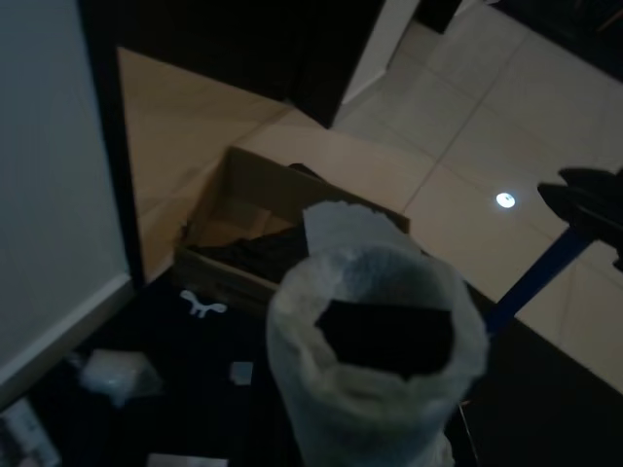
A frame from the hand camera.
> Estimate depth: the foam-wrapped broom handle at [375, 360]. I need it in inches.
Around 3.8 inches
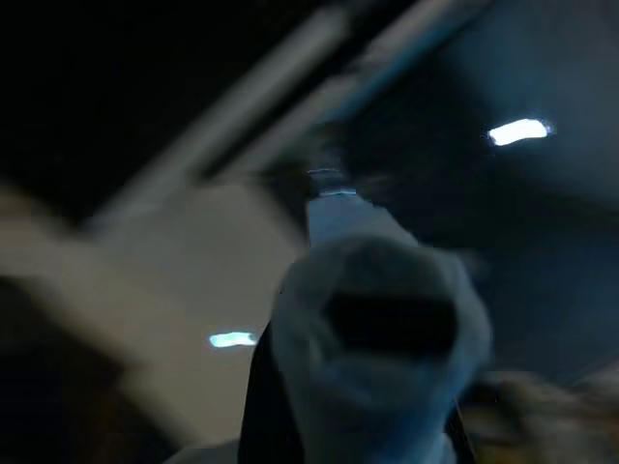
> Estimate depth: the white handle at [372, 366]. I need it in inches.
Around 3.8 inches
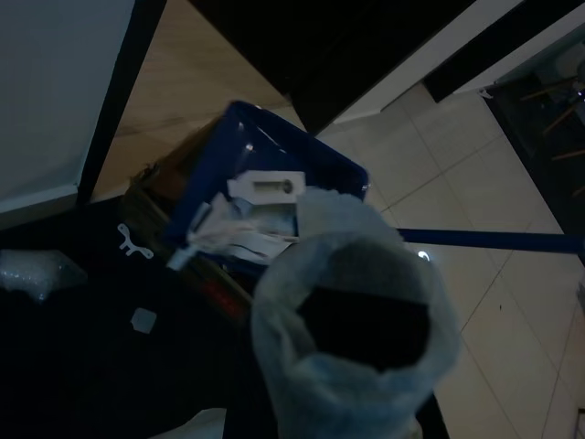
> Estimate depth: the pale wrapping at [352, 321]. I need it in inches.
Around 4.0 inches
